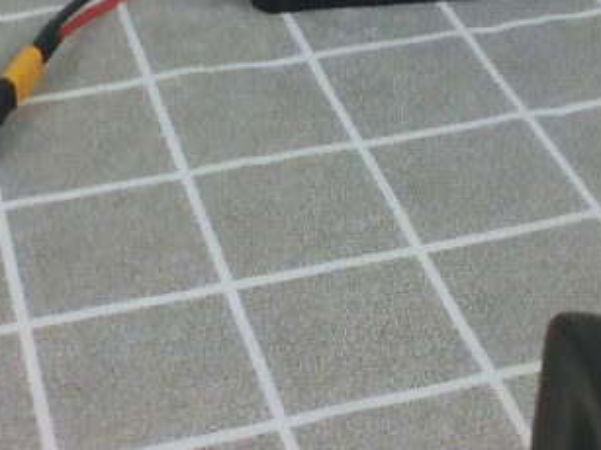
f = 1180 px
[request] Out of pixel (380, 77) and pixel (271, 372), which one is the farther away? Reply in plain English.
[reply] Pixel (380, 77) is deeper.
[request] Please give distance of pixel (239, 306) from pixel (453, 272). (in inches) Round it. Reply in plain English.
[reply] Just about 2 inches.
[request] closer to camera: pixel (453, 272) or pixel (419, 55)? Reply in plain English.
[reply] pixel (453, 272)
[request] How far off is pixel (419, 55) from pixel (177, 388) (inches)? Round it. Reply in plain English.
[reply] It's about 5 inches.
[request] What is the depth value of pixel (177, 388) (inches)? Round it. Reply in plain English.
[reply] Around 10 inches.
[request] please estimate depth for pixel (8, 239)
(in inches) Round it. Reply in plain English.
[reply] The camera is 11 inches from pixel (8, 239).
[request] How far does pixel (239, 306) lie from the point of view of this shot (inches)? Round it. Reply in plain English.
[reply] Depth: 11 inches.
